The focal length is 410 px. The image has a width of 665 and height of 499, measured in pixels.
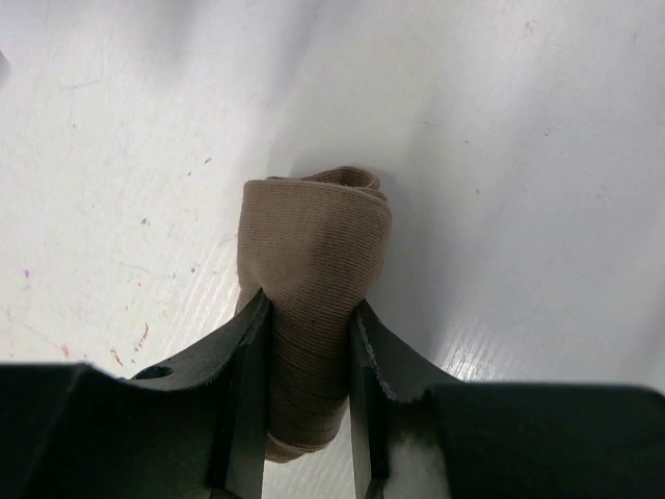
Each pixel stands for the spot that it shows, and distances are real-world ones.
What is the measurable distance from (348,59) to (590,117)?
3.64 inches

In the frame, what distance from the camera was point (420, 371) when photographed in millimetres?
79

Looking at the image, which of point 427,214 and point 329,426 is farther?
point 427,214

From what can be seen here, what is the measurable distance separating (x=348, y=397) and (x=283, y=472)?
0.06 meters

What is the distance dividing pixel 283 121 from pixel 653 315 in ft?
0.51

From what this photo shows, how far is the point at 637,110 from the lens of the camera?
0.14 metres

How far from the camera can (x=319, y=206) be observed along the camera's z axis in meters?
0.12

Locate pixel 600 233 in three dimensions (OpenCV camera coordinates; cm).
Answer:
(9.7, -0.7, 14.5)

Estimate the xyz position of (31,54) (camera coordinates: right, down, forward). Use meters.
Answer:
(-0.139, -0.092, 0.186)

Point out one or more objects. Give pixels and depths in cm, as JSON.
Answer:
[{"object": "brown roll", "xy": [317, 260], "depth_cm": 12.2}]

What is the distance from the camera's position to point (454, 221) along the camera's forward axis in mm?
155

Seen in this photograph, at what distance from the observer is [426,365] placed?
8.3 centimetres

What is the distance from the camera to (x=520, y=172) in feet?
0.49

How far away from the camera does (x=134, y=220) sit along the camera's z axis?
0.587 ft

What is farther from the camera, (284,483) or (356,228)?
(284,483)

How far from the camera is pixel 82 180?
0.18m

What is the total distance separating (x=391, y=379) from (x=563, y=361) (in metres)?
0.11
